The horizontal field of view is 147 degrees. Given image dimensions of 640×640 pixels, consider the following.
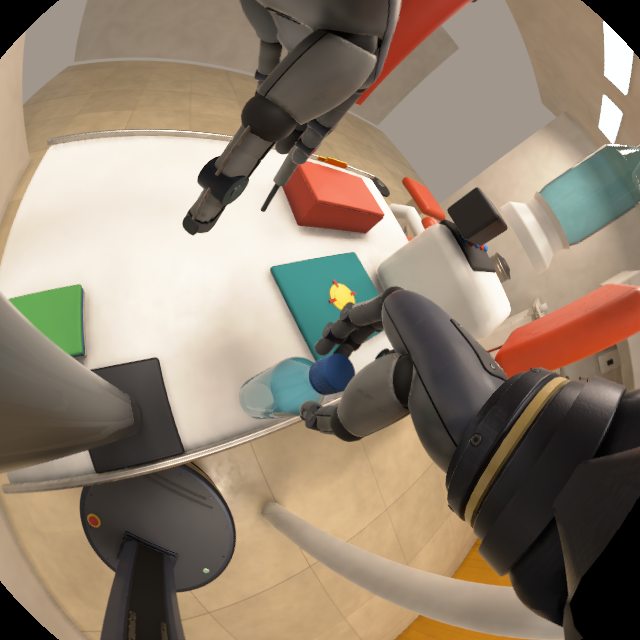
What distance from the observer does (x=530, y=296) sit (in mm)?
2606

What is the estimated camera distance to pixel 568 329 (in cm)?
51.1

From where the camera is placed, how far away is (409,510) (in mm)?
1236

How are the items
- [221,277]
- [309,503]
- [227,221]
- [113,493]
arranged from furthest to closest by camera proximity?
[309,503] → [113,493] → [227,221] → [221,277]

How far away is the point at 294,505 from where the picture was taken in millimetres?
935

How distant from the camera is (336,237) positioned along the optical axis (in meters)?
0.530

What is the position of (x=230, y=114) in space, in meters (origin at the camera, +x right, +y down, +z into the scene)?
(-0.919, -2.109, 1.825)

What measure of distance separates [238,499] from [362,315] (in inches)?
42.60

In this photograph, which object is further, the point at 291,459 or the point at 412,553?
the point at 412,553

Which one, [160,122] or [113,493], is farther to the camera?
[160,122]

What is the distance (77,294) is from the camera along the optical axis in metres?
0.197

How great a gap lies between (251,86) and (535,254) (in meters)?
4.172

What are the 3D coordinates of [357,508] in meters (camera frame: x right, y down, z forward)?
(0.205, 1.031, 1.080)

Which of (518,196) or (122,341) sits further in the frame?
(518,196)

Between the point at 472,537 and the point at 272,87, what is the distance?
3.021 metres

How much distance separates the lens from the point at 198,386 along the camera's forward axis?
10.75 inches

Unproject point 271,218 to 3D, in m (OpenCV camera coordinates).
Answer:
(-0.093, -0.195, 0.446)

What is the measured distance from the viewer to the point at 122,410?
12.6 cm

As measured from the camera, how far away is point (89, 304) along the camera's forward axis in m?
0.221

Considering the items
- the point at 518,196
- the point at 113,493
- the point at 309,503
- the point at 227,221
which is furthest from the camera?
the point at 518,196

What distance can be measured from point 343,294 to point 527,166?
13.115 feet

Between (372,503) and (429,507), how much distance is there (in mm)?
618

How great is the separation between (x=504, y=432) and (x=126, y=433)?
0.785ft
